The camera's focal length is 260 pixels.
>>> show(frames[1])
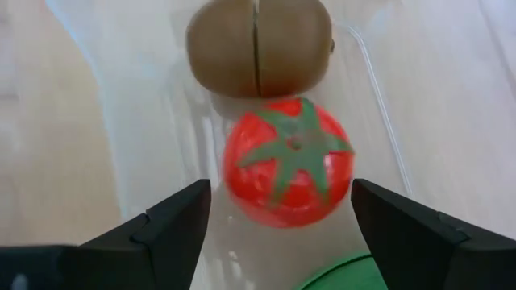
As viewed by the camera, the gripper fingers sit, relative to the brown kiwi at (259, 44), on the right.
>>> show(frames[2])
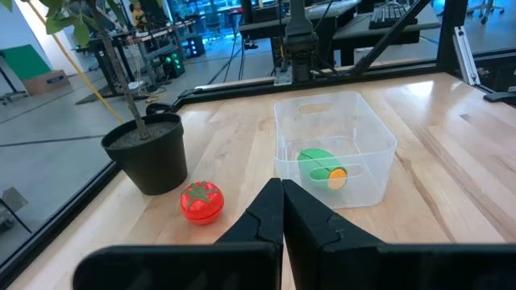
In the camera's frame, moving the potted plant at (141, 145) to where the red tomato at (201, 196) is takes 87 mm right, 64 mm down and 27 mm back.
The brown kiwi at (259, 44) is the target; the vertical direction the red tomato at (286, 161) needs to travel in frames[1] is up.
